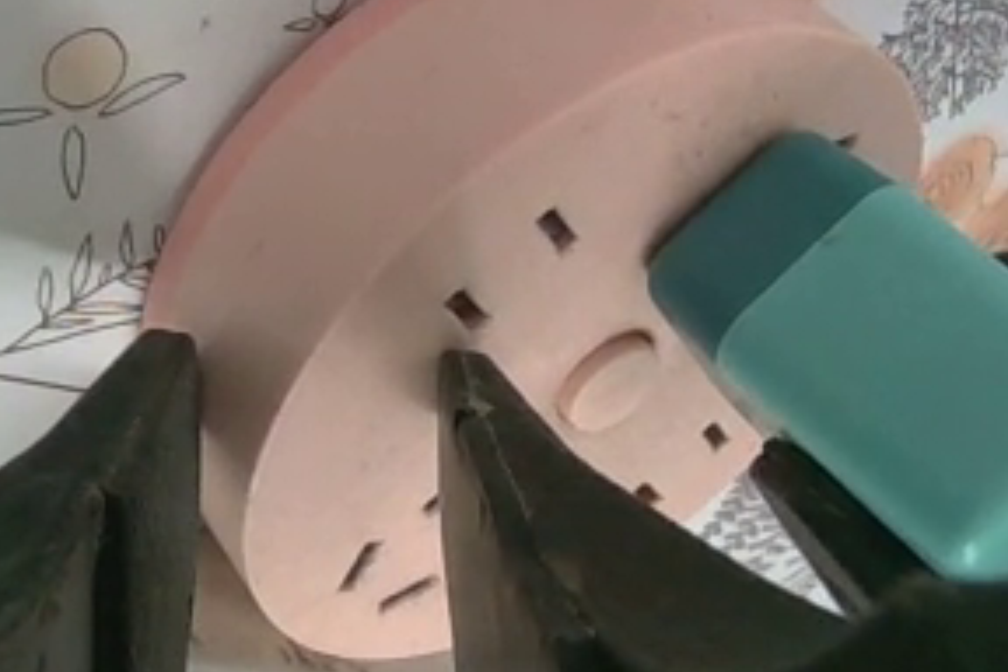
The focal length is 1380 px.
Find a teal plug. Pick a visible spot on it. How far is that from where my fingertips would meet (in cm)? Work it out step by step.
Where the fingertips would meet: at (313, 365), depth: about 14.9 cm
Teal plug: at (869, 337), depth: about 13.8 cm
Ahead = object depth - fingertip depth = 13.8 - 14.9 = -1.1 cm
Right of the fingertips: about 5.6 cm
Down from the fingertips: about -0.4 cm
Distance = sqrt(ahead^2 + right^2 + down^2) = sqrt((-1.1)^2 + 5.6^2 + (-0.4)^2) = 5.7 cm
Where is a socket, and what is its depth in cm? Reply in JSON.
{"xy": [474, 155], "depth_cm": 13.4}
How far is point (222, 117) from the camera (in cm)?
15.0
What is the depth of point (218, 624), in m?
0.167
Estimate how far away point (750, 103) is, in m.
0.148
